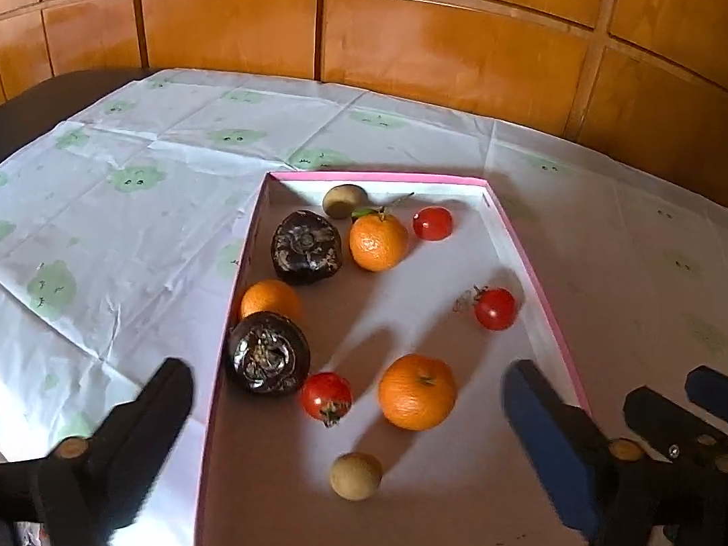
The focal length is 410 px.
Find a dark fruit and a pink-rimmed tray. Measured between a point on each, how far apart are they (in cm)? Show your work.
Dark fruit: pixel (266, 356), depth ≈ 19.5 cm
Pink-rimmed tray: pixel (460, 523), depth ≈ 16.3 cm
Offset in the image plane ≈ 12.5 cm
Depth offset = 19.5 − 16.3 = 3.2 cm
Distance = √(offset in the image plane² + depth offset²) = √(12.5² + 3.2²) = 12.9 cm
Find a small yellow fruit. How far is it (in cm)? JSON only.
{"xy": [356, 475], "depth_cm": 16.3}
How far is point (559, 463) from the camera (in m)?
0.074
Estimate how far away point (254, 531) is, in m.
0.157
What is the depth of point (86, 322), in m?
0.242
